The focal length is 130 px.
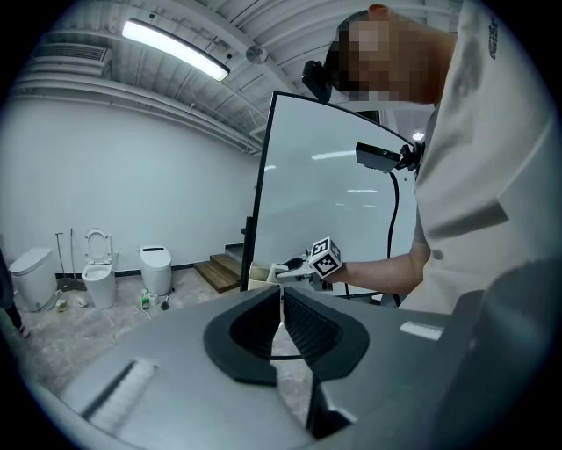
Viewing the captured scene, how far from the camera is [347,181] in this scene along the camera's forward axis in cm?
50.3

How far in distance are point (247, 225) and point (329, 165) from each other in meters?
0.399

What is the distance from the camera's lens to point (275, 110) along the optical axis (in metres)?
0.450

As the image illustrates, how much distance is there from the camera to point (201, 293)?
1529mm

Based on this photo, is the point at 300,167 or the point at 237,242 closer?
the point at 300,167

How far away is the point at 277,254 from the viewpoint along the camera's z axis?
0.501m

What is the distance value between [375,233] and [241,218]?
2786mm

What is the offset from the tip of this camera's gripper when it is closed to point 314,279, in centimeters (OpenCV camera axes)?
(8.9, 10.5, 24.3)

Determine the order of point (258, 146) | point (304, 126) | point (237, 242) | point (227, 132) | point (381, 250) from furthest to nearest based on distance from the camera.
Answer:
point (237, 242) → point (258, 146) → point (227, 132) → point (381, 250) → point (304, 126)

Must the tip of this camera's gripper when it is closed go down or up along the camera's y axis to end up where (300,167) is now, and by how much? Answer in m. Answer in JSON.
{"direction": "up", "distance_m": 0.267}

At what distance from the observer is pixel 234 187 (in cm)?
276.5

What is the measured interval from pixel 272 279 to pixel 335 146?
1.859 feet

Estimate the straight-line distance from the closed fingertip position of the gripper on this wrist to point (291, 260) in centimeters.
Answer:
32.5

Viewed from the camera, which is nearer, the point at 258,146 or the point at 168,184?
the point at 168,184

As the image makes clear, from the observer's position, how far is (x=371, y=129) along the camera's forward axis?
0.491 m

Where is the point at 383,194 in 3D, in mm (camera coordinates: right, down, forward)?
(485, -135, 527)

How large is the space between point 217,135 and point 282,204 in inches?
99.51

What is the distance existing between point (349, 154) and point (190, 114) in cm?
236.4

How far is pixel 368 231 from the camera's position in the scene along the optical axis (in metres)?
0.534

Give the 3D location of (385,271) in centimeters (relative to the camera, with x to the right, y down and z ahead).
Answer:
(27.2, 12.4, 27.8)

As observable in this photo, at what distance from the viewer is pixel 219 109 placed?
1.735m

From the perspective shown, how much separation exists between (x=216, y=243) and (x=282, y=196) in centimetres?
248.9

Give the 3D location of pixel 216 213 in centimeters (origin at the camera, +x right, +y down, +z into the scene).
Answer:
(-127.1, -20.3, 248.5)

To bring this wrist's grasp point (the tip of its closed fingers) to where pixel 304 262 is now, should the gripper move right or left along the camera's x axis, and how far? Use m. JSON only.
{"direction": "right", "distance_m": 0.065}

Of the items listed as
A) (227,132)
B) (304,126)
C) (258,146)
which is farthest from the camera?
(258,146)

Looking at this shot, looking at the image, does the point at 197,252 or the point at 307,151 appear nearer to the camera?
the point at 307,151

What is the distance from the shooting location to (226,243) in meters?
2.714
